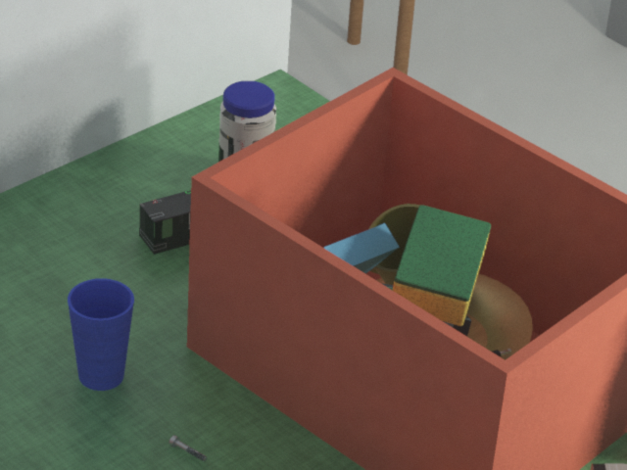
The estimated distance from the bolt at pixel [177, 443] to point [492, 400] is 1.2 ft.
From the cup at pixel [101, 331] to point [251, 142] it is 1.2 ft.
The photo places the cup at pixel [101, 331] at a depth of 6.7 ft.
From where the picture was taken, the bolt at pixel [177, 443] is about 6.6 ft away.
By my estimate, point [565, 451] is 6.5 ft from the camera.
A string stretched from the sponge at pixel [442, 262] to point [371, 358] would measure 0.4 ft.
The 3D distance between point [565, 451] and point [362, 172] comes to 1.4 ft.
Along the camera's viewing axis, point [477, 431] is 6.2 ft out.
